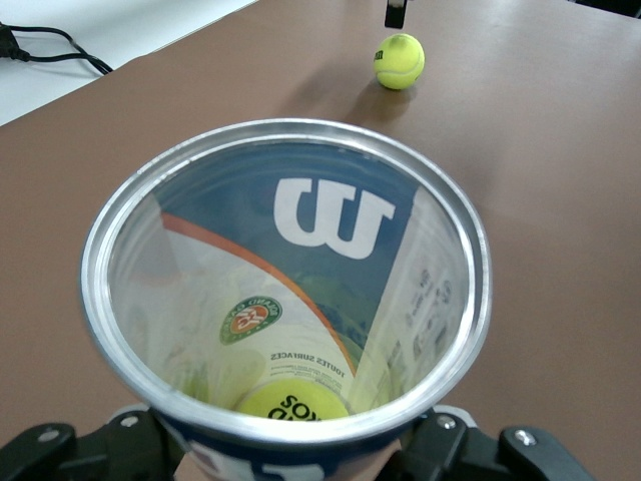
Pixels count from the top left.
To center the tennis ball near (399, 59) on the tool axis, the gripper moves 10.4 centimetres to the right and 26.4 centimetres up.
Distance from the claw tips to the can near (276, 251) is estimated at 6.0 centimetres.
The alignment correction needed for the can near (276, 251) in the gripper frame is 1.0 centimetres to the left and 5.9 centimetres up.
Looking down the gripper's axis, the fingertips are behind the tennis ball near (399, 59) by 34.2 centimetres.
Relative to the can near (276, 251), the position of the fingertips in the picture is lower.
